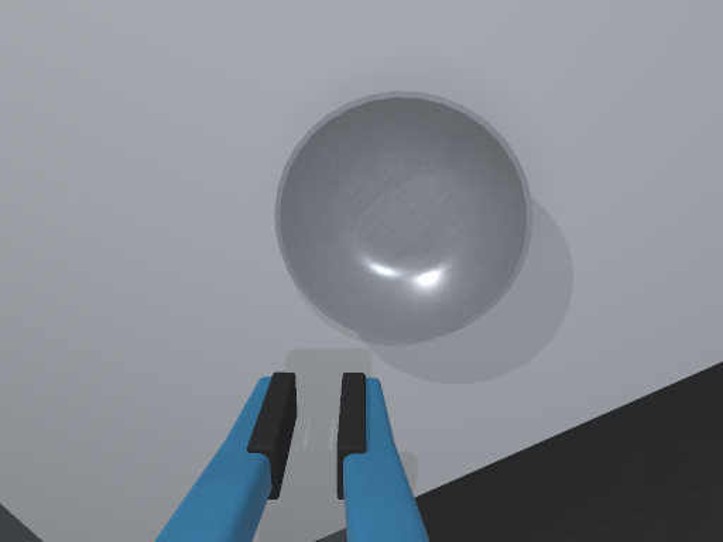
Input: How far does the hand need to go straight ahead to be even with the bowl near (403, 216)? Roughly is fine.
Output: 8 in
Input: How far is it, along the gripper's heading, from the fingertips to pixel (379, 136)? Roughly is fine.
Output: 7 in
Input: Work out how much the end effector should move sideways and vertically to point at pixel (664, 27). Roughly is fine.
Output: right 7 in / up 4 in
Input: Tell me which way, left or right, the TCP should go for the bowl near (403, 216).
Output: right
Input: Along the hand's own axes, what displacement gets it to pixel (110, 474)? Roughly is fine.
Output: left 8 in / down 9 in / forward 10 in
